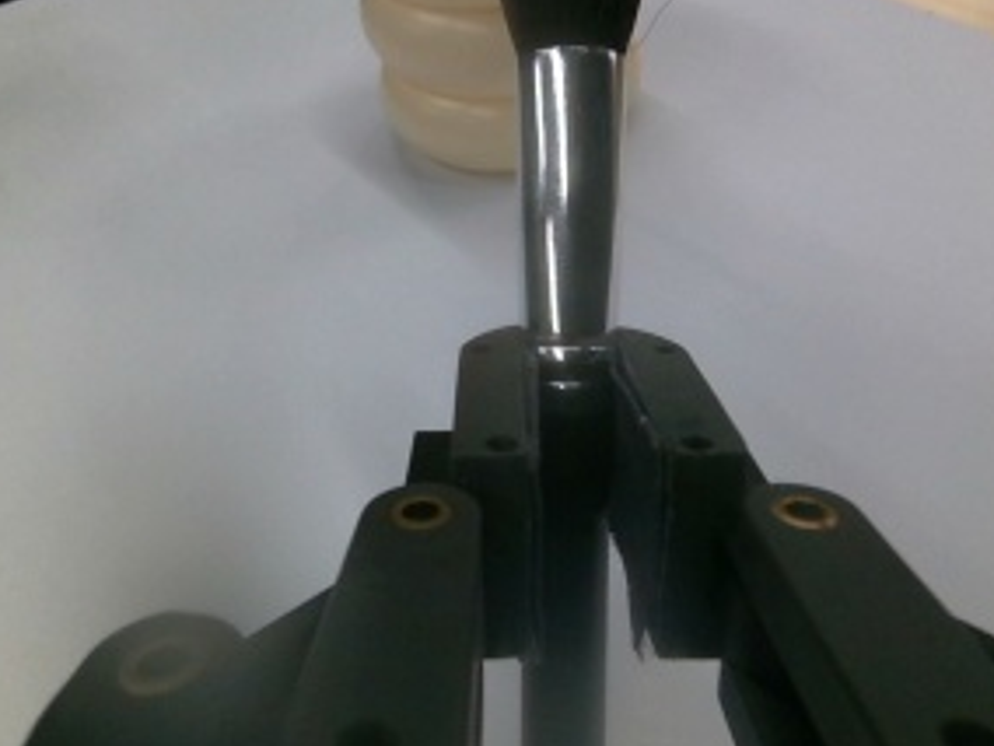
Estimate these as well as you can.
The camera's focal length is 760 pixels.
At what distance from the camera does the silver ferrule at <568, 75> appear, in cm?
7.8 centimetres

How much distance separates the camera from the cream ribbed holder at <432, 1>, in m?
0.236 metres

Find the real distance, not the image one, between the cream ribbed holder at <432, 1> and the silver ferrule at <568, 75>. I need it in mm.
179 millimetres

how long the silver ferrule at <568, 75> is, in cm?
3.1 centimetres

